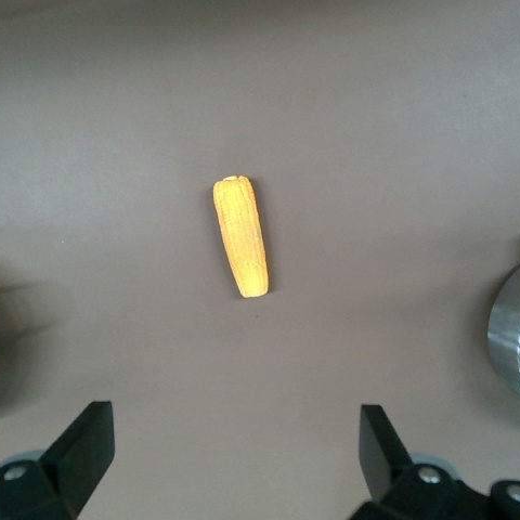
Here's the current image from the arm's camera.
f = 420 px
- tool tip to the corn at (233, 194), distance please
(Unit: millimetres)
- The fingertips are 378 mm from the corn at (233, 194).
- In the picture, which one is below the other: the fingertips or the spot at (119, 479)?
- The spot at (119, 479) appears below the fingertips in the picture.
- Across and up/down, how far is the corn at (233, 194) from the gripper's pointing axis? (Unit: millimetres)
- The sideways and vertical offset from the gripper's axis to the corn at (233, 194) is 28 mm left and 101 mm up.
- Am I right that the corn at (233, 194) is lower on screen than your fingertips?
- No.
